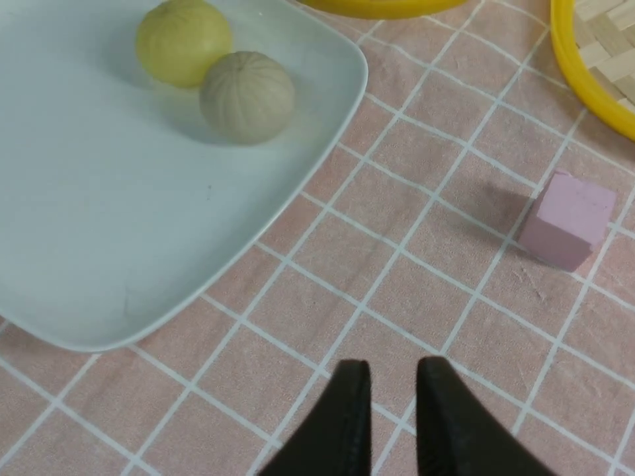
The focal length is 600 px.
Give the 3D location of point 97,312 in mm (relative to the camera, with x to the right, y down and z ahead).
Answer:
(-109, 37, 311)

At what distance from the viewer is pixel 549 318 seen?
307 millimetres

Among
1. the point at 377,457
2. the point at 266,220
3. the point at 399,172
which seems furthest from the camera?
the point at 399,172

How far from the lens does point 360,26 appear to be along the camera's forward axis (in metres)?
0.398

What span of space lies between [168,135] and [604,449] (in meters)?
0.286

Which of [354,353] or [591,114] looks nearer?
[354,353]

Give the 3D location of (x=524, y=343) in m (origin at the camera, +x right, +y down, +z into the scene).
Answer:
(0.107, 0.055, 0.302)

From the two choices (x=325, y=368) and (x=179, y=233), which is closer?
(x=325, y=368)

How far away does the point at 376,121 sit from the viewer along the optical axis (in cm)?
36.6

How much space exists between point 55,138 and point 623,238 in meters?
0.326

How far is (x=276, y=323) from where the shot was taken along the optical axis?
1.017ft

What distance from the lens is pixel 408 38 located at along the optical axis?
15.46 inches

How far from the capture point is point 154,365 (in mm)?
302

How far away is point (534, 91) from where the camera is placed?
14.69 inches

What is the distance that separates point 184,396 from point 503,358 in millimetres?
159

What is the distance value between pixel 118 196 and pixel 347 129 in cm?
13.6

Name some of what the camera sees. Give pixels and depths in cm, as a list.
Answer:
- plate [63,232]: 33.0 cm
- beige-grey bun [247,96]: 32.4 cm
- yellow bun [183,41]: 33.8 cm

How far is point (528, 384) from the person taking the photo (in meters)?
0.292
